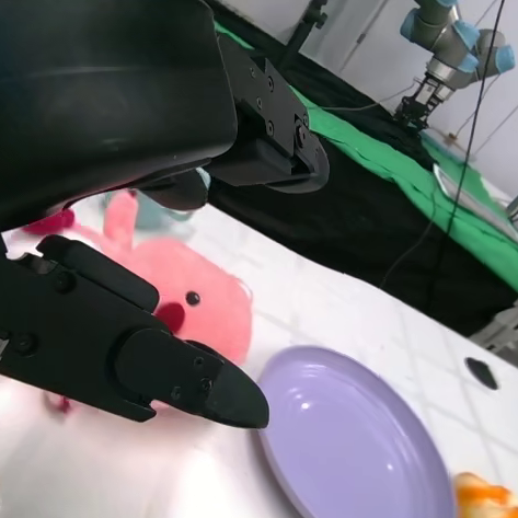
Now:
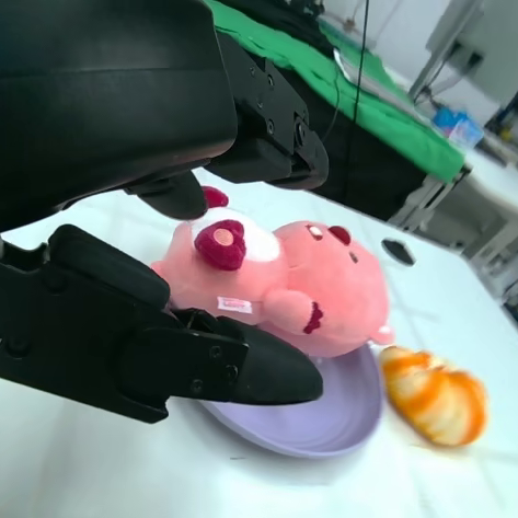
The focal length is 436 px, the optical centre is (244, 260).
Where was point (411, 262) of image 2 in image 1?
[495, 386]
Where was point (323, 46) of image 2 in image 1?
[423, 159]
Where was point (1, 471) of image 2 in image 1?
[110, 507]
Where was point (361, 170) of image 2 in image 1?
[450, 281]
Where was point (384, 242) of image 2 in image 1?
[468, 360]
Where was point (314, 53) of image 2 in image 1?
[415, 166]
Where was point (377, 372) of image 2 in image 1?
[450, 494]
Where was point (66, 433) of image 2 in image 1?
[162, 486]
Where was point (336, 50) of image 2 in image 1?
[436, 164]
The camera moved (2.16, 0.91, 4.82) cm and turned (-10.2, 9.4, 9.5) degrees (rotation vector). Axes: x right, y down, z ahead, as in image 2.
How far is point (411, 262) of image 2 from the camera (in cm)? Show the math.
Match in image 1: (495, 386)
Lens distortion: small
With the camera's turn undone = (495, 386) rotated by (10.2, -9.4, -9.5) degrees = (412, 266)
Parallax in y = 266 - 262 = 4 px, too small to triangulate
Estimated depth ≈ 66.5 cm
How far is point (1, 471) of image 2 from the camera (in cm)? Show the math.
Match in image 1: (110, 507)
Lens distortion: small
With the camera's turn undone = (110, 507) rotated by (10.2, -9.4, -9.5) degrees = (79, 447)
Parallax in x = 79 - 1 = 78 px
Pixels from centre = 79 - 244 = -165 px
Depth = (focal length * move right - pixels from centre * move ahead) / parallax = (436 * 2.16 - (-165) * 4.82) / 78 = (941.76 - (-795.3)) / 78 = 1737.06 / 78 = 22.3 cm
